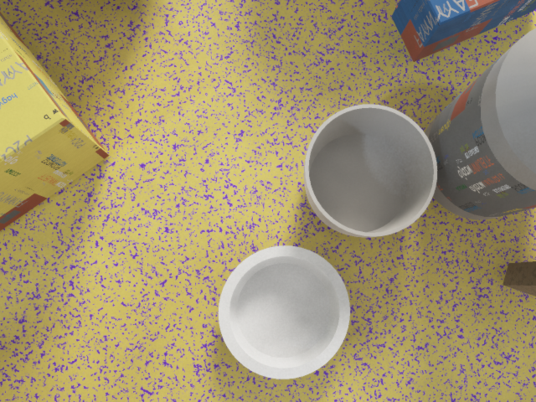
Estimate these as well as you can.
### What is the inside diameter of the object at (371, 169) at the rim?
~5.6 cm

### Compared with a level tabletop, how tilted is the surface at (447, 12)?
~0 degrees

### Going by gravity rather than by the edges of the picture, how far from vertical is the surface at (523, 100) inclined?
~32 degrees

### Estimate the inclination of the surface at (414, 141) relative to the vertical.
~4 degrees

